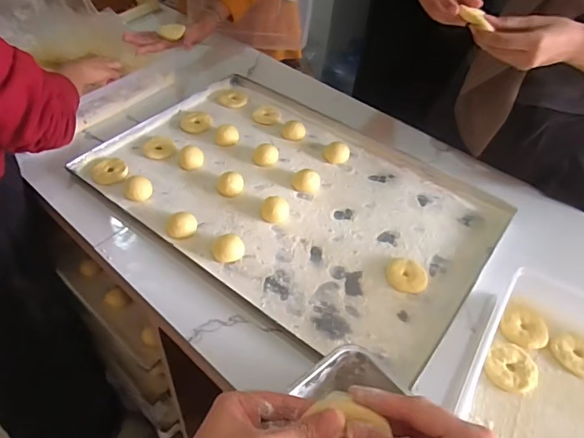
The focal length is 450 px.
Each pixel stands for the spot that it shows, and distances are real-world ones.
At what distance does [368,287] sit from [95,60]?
0.617m

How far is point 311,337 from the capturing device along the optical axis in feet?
1.831

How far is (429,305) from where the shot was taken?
23.77 inches

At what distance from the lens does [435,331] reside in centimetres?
57.2

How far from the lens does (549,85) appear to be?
680 millimetres

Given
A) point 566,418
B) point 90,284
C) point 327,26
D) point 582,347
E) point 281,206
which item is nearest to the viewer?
point 566,418

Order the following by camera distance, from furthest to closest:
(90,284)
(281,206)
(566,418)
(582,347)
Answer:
1. (90,284)
2. (281,206)
3. (582,347)
4. (566,418)

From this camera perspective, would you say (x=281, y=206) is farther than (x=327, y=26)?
No

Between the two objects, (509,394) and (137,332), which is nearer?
(509,394)

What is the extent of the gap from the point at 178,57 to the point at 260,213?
480mm

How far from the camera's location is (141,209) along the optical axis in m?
0.682

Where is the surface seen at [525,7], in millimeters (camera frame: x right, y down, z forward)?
(337, -305, 657)

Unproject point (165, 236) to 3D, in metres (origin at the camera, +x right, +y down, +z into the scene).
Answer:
(-0.183, 0.025, 0.643)

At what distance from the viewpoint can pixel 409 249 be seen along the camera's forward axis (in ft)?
2.190

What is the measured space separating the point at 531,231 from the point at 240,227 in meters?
0.454

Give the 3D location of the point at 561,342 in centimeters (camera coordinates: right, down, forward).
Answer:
(32.9, 15.1, 56.6)

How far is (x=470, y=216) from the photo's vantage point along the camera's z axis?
721 millimetres

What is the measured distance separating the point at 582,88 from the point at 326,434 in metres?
0.642

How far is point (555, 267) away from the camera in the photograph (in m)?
0.700

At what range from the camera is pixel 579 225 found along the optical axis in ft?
2.371

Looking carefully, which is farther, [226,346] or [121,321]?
[121,321]

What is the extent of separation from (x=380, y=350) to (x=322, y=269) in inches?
5.31

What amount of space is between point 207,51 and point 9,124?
0.575m
